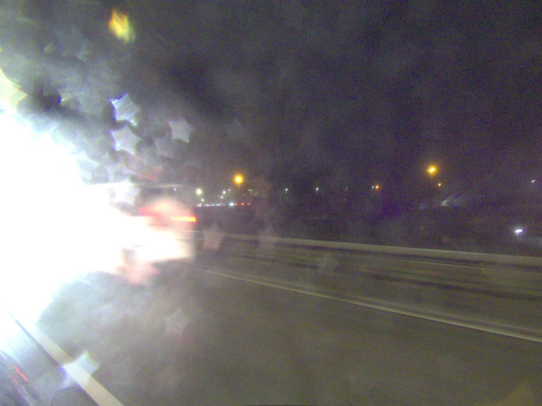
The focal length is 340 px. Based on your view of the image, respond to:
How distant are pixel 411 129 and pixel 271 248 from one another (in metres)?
6.36

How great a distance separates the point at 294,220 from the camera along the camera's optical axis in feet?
41.3

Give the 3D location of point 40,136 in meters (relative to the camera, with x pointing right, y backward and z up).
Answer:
(-1.97, -2.94, 0.56)

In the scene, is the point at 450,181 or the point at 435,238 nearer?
the point at 435,238

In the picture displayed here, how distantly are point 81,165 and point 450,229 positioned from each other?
10325mm

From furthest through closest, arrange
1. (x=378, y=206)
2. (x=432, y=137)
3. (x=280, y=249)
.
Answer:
(x=378, y=206)
(x=432, y=137)
(x=280, y=249)

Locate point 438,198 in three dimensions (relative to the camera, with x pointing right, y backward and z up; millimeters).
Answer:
(5582, -11104, 160)

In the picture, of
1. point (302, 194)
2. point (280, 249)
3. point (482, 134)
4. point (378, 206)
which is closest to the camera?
point (280, 249)

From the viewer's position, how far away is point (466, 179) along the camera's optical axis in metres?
11.0

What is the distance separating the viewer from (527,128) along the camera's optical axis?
10.3 m

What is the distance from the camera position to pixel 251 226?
14949mm

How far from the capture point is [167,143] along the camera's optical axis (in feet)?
9.12

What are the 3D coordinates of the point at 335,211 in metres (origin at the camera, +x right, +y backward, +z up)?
(2.29, -11.93, -0.30)

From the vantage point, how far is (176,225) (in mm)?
5979

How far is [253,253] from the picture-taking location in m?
9.41

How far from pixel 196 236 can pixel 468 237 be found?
672cm

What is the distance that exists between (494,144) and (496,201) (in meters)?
2.01

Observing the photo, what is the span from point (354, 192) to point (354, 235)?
230cm

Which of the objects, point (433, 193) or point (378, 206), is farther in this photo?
point (433, 193)

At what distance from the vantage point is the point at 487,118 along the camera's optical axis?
488 inches

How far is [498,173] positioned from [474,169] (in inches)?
28.8

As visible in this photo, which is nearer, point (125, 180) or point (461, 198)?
point (125, 180)

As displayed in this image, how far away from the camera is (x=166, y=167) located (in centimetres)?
576
